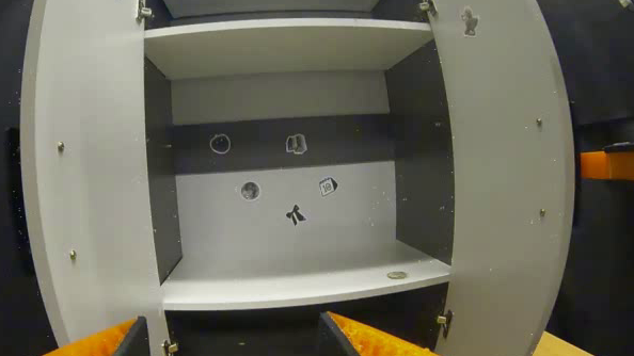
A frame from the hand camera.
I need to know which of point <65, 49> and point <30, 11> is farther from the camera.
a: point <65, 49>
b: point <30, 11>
b

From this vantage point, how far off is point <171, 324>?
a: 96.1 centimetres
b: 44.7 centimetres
b

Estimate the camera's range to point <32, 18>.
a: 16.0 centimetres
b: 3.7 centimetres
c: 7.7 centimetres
a

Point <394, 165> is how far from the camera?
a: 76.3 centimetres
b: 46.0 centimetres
a

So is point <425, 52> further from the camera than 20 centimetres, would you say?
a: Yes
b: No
a

